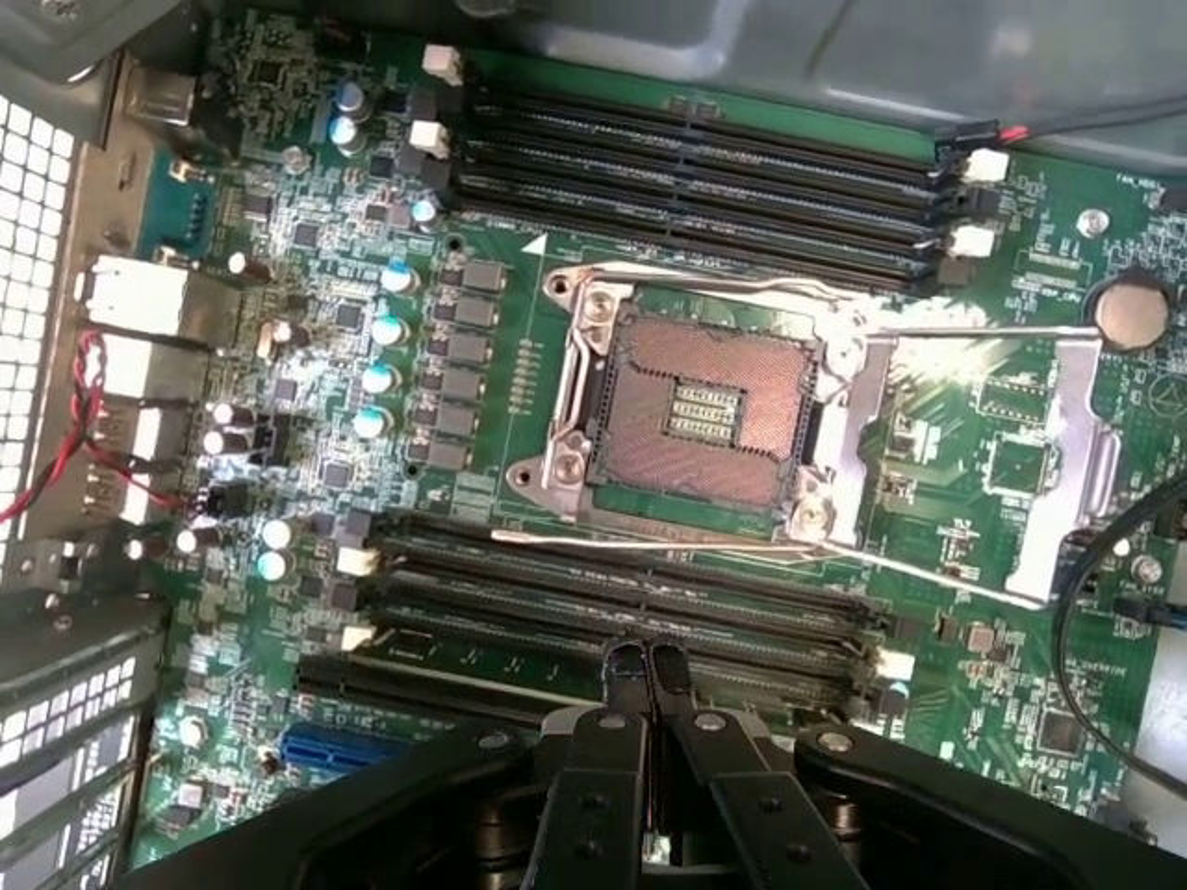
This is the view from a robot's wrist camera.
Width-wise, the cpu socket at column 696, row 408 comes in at 0.058 m.
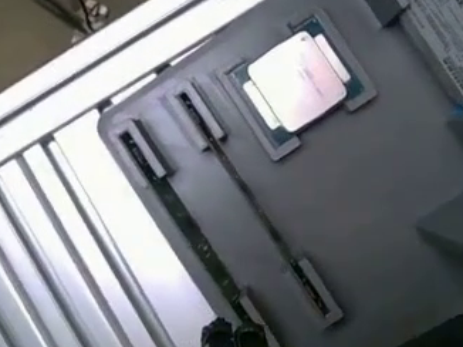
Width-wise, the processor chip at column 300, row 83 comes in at 0.037 m.
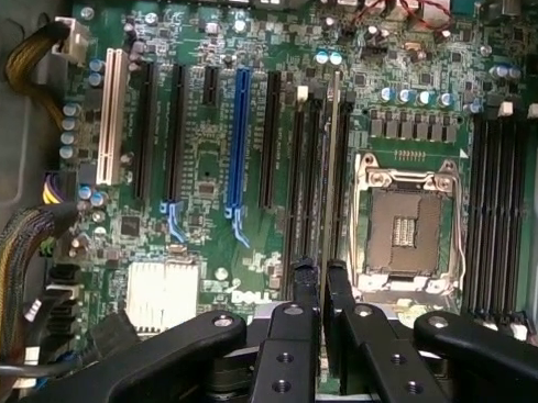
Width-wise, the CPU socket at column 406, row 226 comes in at 0.076 m.
